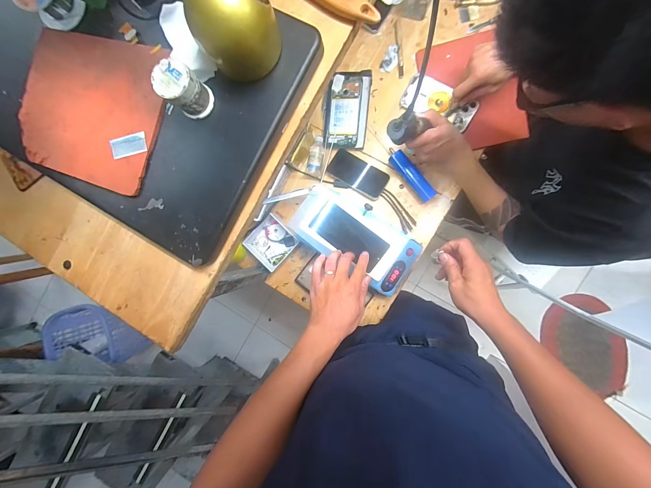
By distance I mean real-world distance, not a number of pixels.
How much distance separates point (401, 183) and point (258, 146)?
18.16 inches

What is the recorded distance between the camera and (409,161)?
2.073 ft

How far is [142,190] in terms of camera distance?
11.11 inches

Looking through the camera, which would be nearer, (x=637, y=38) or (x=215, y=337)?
(x=637, y=38)

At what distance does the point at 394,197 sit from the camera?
0.657 metres

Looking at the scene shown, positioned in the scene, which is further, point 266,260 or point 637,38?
point 266,260

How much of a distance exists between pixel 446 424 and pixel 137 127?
41.0cm

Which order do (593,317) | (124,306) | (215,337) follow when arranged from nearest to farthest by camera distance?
1. (124,306)
2. (593,317)
3. (215,337)

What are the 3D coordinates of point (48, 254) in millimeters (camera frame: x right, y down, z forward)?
(-324, 13, 325)

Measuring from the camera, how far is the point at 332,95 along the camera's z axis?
25.65 inches

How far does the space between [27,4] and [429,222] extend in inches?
26.41

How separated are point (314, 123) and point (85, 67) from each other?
46.7 centimetres

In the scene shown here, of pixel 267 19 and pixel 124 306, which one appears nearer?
pixel 267 19

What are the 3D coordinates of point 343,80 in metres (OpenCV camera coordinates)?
(0.043, -0.380, 0.646)

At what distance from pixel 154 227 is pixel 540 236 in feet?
2.050

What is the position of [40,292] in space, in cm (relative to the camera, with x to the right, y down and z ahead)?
(-179.5, 30.5, 175.0)

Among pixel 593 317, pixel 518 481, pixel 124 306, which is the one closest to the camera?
pixel 518 481

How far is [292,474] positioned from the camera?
247mm

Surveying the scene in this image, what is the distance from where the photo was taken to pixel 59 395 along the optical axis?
904 millimetres

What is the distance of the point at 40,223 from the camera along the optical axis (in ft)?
1.079

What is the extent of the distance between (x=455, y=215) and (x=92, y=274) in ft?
2.983

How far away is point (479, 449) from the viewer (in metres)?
0.224

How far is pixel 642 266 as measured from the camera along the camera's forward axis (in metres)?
1.164
